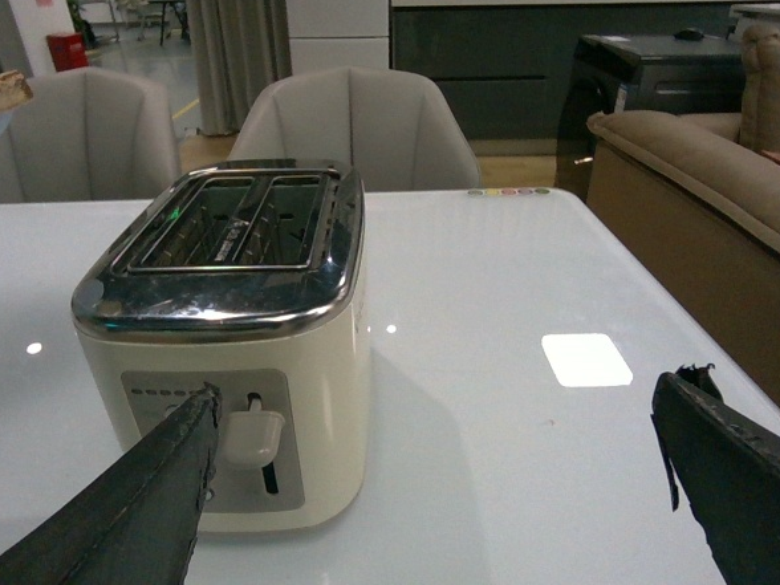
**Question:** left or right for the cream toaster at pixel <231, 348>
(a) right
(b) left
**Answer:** b

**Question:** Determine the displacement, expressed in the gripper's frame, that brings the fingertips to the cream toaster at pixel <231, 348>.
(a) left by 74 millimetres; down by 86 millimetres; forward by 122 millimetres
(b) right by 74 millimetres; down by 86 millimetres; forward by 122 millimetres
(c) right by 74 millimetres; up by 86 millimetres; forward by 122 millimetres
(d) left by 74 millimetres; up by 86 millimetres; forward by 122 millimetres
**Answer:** a

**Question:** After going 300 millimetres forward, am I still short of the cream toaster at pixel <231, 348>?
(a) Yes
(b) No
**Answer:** b

